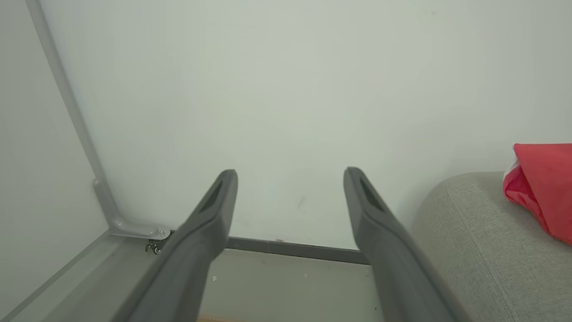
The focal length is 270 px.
Is the gap between the camera and the surface at (x=41, y=29) smaller than 1000 millimeters?
1) Yes
2) No
1) Yes
I want to know how far the surface at (x=493, y=269) is from the surface at (x=436, y=12).
1) 403 millimeters
2) 98 millimeters
3) 199 millimeters
1) 403 millimeters
Checking: how far is the surface at (x=67, y=67) from my camera right now?
1) 360 millimeters
2) 198 millimeters
3) 653 millimeters
3) 653 millimeters
